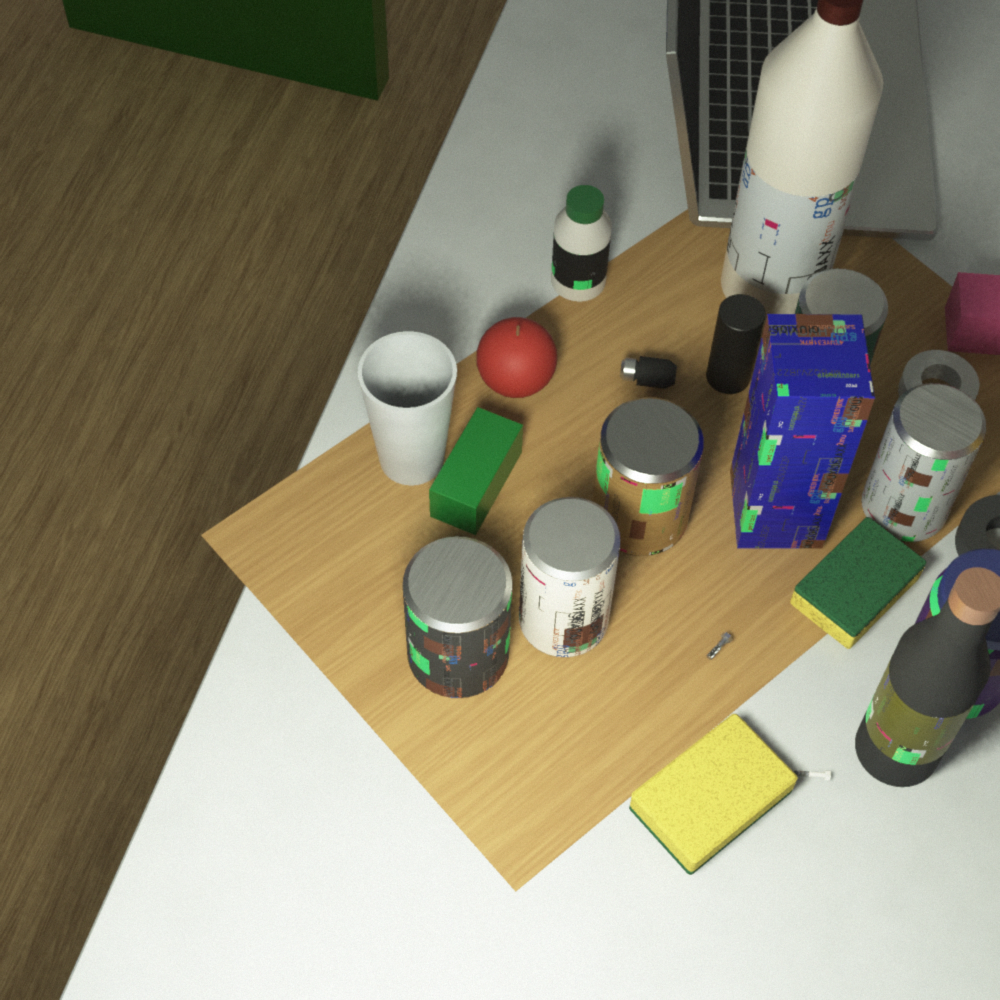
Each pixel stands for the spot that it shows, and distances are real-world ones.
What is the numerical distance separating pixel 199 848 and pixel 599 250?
0.562 metres

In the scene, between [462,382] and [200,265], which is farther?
[200,265]

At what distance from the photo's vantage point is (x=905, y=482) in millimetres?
1222

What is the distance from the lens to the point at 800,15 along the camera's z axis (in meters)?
1.573

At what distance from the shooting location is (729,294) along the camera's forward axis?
1.401 m

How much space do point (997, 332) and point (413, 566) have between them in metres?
0.538

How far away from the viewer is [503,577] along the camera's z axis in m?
1.139

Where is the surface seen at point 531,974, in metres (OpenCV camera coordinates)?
(0.021, 0.311, 1.107)

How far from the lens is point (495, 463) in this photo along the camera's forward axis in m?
1.271

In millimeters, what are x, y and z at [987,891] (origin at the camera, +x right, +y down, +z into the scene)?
(330, 265, 1142)

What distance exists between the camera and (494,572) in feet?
3.742

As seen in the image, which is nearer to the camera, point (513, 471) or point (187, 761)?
point (187, 761)

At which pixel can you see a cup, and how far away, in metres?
(408, 384), 1.284 metres

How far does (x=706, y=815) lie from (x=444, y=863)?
0.180 metres

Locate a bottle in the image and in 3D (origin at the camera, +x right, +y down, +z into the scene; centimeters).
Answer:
(802, 157), at (22.0, -25.0, 123.1)

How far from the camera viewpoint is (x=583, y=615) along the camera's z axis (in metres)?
1.174

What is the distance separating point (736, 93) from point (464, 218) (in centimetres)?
28.0

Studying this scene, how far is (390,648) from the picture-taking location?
123.2 cm

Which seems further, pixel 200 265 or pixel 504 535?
pixel 200 265
